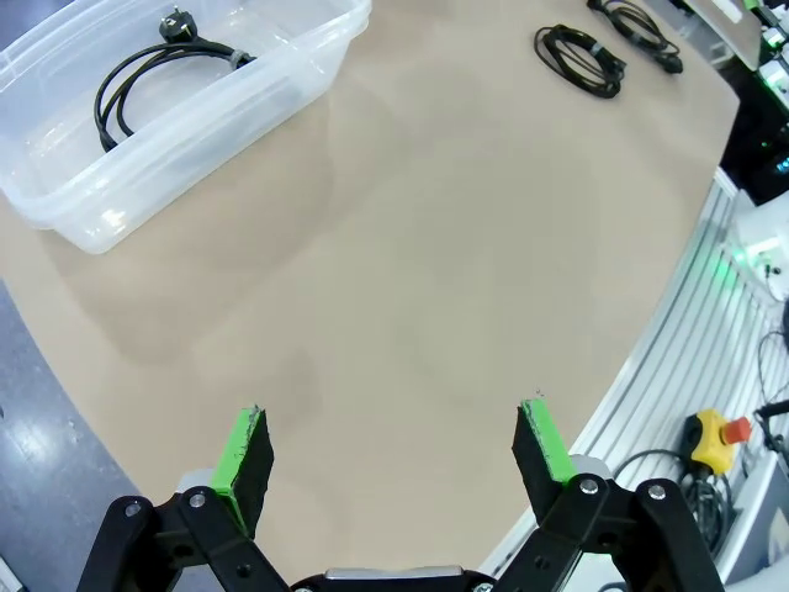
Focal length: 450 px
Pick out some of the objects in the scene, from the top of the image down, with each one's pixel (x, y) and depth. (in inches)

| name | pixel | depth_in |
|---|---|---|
| coiled black cable | [630, 20] | 26.1 |
| coiled black cable | [180, 32] | 13.8 |
| coiled black cable | [571, 53] | 21.6 |
| clear plastic bin | [189, 116] | 9.9 |
| coiled black cable | [708, 497] | 20.4 |

